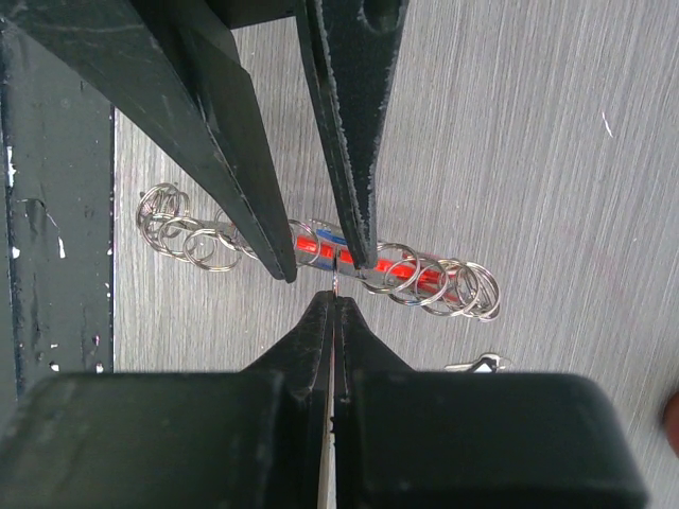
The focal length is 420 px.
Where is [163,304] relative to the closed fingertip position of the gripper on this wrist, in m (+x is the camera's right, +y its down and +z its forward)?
(-0.125, 0.019, 0.149)

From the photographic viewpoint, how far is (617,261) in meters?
0.380

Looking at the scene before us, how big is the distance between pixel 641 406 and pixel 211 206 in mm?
474

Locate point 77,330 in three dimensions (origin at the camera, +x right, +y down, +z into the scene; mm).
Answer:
(-185, 54, 289)

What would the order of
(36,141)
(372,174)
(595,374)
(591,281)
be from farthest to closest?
1. (595,374)
2. (591,281)
3. (36,141)
4. (372,174)

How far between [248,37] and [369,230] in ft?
0.696

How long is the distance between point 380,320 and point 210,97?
0.903 feet

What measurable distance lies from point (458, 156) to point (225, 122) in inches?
10.20

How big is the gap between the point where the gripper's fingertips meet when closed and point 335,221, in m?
0.166

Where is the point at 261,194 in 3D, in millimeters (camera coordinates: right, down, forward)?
(-22, -16, 114)

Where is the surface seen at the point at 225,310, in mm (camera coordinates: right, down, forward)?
(-86, 42, 309)

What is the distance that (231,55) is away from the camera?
11.5 cm

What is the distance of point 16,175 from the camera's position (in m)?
0.258

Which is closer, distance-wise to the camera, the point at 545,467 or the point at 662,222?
the point at 545,467

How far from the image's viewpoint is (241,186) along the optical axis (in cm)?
10.1

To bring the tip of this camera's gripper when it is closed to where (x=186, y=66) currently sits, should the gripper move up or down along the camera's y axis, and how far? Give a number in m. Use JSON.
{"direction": "up", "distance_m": 0.054}

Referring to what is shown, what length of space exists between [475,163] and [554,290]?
14.3cm

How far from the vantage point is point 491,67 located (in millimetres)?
309

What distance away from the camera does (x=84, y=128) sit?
260 mm

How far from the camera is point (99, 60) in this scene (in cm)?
7.2

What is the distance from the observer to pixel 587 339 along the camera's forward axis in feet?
1.296

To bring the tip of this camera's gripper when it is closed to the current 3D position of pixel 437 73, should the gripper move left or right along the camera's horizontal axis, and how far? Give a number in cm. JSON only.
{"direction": "right", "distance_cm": 7.3}

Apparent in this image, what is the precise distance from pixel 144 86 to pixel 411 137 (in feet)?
0.832

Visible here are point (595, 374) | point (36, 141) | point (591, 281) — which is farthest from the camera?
point (595, 374)

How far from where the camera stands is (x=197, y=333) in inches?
12.18

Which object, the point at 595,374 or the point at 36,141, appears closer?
the point at 36,141

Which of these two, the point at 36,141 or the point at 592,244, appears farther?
the point at 592,244
